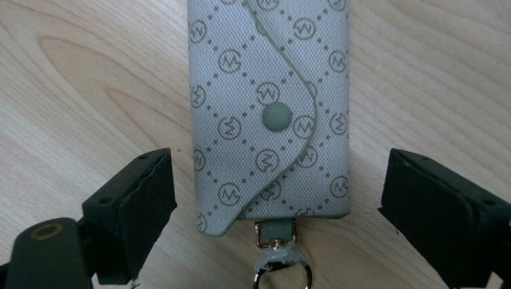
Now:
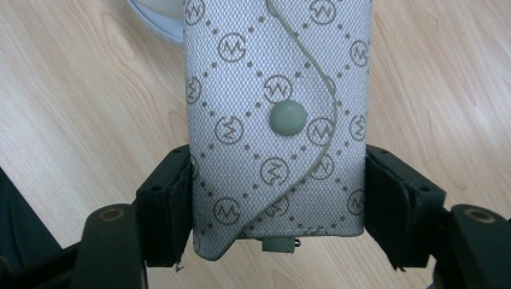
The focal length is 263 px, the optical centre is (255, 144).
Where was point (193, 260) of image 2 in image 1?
hidden
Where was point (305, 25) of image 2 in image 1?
moved
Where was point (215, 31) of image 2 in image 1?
moved
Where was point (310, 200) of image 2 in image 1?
moved
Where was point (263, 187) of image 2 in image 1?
moved
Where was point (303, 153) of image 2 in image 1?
moved
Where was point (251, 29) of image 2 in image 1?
moved
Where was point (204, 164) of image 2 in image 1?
moved
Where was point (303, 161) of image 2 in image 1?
moved
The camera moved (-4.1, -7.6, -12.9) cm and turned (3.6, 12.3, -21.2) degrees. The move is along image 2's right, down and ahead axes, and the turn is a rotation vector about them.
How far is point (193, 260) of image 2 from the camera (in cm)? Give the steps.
Same point in image 1: hidden, so can't triangulate
Estimated depth ≈ 23.4 cm
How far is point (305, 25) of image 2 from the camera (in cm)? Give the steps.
Same point in image 1: it moved, so can't triangulate
Estimated depth ≈ 7.6 cm
